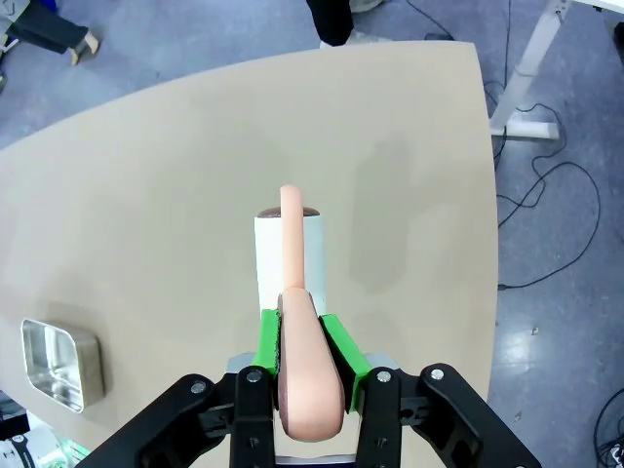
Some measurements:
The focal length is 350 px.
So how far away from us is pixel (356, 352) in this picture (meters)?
0.121

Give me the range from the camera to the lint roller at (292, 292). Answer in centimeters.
16.5

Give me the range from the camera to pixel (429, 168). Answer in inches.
13.3

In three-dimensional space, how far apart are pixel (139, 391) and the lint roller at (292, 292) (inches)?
15.6

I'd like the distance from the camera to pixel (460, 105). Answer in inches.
13.0

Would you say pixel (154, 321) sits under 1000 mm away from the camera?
yes

